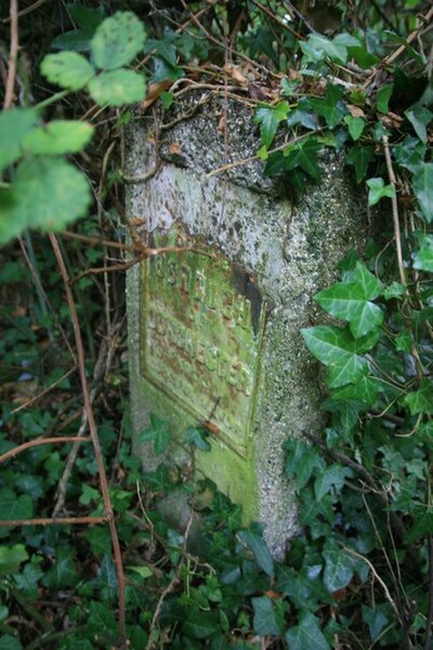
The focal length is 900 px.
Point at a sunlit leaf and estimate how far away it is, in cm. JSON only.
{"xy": [117, 88], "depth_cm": 82.7}
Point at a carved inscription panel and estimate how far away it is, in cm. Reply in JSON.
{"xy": [204, 336], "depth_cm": 130.5}
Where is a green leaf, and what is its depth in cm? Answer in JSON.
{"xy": [354, 301], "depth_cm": 108.3}
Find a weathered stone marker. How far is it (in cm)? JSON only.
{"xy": [231, 303], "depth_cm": 123.0}
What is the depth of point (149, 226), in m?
1.35
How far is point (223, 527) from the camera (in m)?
1.36
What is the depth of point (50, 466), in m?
1.58
